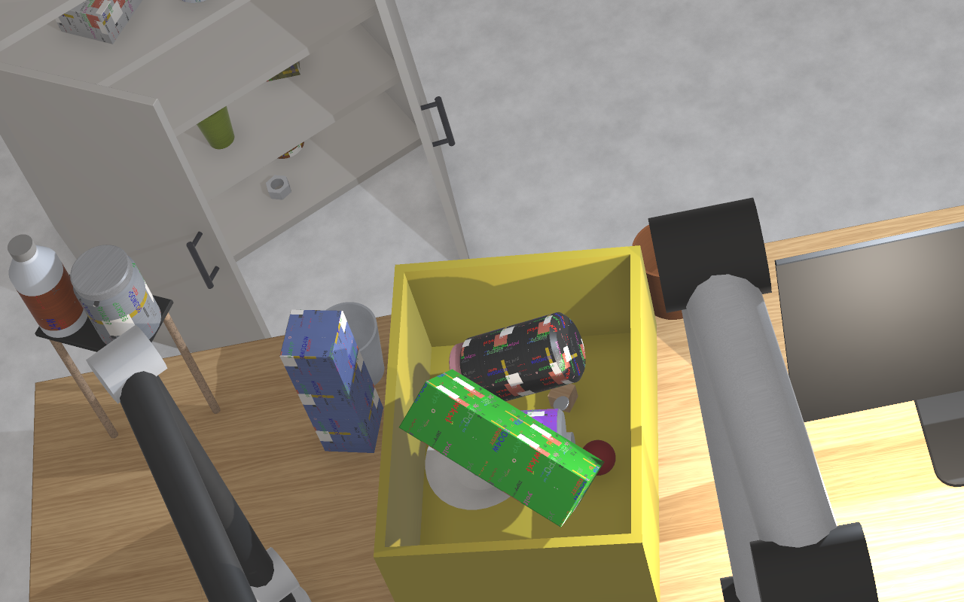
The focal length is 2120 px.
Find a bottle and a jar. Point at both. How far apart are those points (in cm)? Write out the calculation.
Bottle: pixel (44, 287), depth ≈ 244.4 cm
Jar: pixel (523, 357), depth ≈ 248.4 cm
Difference across the image ≈ 55.7 cm
Depth difference = 248.4 − 244.4 = 4.0 cm
Straight-line distance = √(difference across the image² + depth difference²) = √(55.7² + 4.0²) = 55.8 cm
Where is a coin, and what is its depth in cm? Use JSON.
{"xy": [561, 402], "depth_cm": 249.8}
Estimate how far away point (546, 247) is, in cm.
365.3
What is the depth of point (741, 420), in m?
1.829
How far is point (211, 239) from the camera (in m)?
3.280
